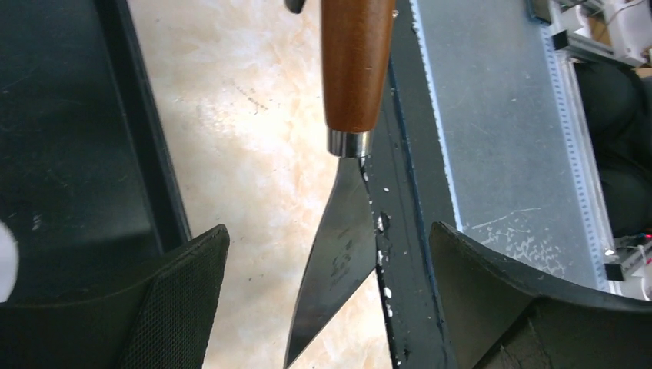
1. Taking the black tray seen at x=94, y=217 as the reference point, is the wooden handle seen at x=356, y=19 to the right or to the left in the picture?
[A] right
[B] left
A
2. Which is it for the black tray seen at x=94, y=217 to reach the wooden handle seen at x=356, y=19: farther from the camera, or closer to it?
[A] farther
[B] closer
B
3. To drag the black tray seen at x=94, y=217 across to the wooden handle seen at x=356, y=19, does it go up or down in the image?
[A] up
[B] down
A
